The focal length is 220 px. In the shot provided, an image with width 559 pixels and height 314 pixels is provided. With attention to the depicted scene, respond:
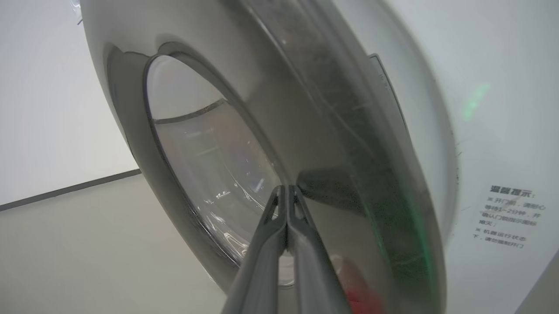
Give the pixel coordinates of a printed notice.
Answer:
[508,216]

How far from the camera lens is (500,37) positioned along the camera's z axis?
0.397 feet
